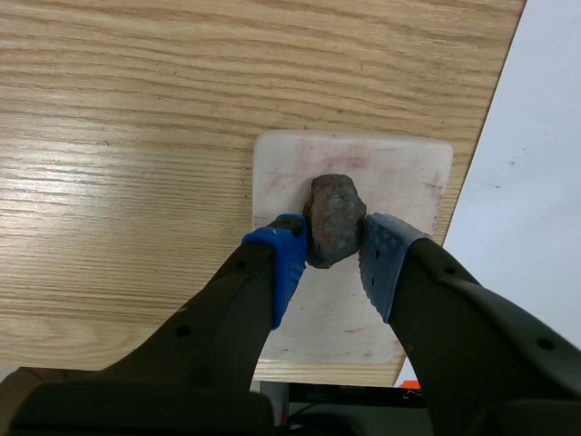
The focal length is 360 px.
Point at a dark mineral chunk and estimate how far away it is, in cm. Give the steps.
Location: (333, 211)
Opposite edges: (308, 221), (362, 221)
Apparent span = 362 - 308 = 54 px
Actual span ≈ 1.9 cm
Distance from the camera = focal length · actual span / apparent span = 360 · 1.9 / 54 = 12.7 cm
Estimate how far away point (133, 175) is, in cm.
12.3
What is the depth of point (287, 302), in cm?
12.7
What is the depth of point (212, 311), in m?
0.082
